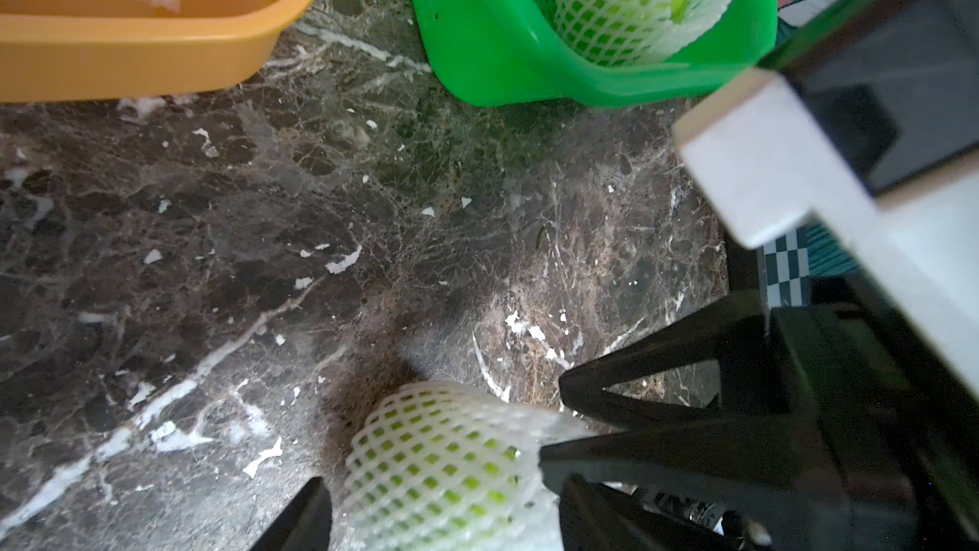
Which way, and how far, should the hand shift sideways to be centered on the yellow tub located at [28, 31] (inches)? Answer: 3.9 in to the left
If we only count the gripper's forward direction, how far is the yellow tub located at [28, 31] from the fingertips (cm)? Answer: 4.2 cm
